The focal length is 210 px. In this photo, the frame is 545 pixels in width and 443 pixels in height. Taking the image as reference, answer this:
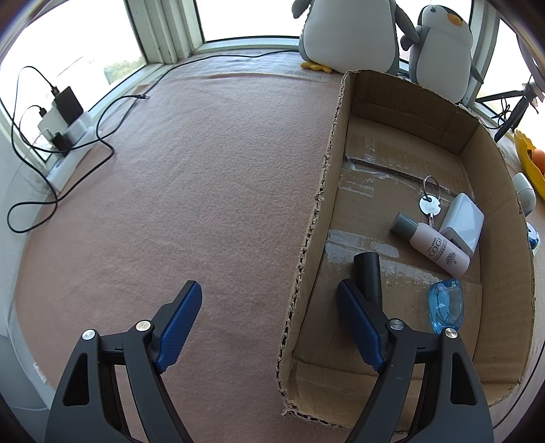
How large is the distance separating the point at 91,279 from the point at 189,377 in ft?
0.420

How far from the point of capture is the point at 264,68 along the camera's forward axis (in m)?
0.292

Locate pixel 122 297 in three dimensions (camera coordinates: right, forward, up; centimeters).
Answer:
(-11.7, 13.4, -5.7)

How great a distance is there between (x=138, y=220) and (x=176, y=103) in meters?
0.203

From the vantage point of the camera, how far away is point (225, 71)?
299 mm

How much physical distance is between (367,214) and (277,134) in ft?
0.384

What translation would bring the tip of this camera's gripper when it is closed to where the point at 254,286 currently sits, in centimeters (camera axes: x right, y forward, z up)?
(-0.9, 0.4, -0.3)

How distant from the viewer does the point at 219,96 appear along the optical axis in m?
0.249

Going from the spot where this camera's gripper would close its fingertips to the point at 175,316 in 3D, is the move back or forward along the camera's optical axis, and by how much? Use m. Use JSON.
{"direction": "back", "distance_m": 0.049}

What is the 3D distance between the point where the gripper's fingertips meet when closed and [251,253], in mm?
25

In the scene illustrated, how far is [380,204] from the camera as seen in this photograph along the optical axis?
0.489 ft

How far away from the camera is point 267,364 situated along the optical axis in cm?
11.0

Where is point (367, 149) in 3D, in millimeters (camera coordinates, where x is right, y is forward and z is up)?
(93, 173, 73)

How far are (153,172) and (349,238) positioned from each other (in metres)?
0.193

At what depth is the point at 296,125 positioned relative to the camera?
203 millimetres

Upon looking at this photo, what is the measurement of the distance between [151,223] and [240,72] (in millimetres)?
296

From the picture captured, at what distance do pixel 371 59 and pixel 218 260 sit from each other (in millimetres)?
367

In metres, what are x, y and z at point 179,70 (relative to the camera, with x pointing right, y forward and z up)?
(-0.196, 0.341, 0.347)

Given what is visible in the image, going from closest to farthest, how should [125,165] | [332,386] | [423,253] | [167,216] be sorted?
[332,386] → [423,253] → [167,216] → [125,165]

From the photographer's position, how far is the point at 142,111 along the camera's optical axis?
264 mm

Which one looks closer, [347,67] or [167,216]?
[167,216]

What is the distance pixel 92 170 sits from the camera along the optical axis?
19.5 cm

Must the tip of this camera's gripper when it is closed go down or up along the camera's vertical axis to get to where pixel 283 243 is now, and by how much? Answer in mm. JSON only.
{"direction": "up", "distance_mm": 24}

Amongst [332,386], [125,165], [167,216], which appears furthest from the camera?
[125,165]

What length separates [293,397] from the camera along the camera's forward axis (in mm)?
59

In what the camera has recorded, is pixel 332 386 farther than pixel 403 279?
No

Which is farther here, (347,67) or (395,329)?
(347,67)
